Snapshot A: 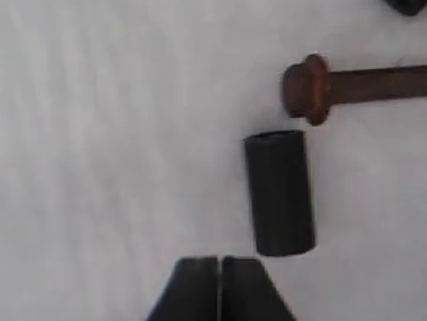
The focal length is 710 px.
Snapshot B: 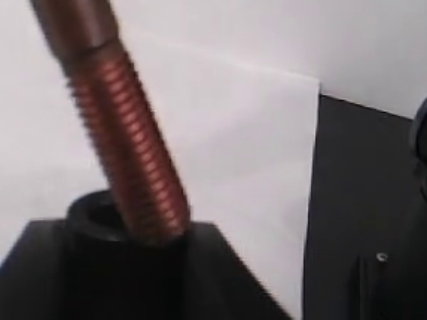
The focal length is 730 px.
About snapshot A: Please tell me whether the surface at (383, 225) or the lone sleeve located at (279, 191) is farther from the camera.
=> surface at (383, 225)
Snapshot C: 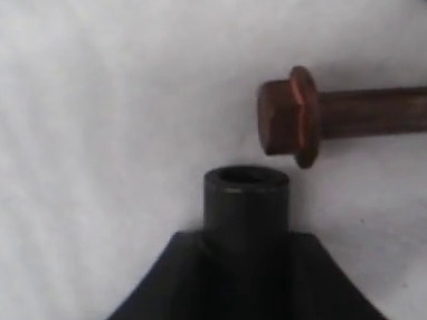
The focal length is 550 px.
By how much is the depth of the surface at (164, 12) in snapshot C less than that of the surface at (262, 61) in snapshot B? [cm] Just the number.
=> 65.4
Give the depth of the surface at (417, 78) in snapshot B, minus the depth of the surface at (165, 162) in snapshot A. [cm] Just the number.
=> 54.7
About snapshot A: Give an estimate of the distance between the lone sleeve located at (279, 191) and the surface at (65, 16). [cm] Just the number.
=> 7.4
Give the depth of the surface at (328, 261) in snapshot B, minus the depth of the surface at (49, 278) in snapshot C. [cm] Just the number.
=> 41.4
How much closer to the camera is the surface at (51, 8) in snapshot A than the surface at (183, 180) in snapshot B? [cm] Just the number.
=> 38.2
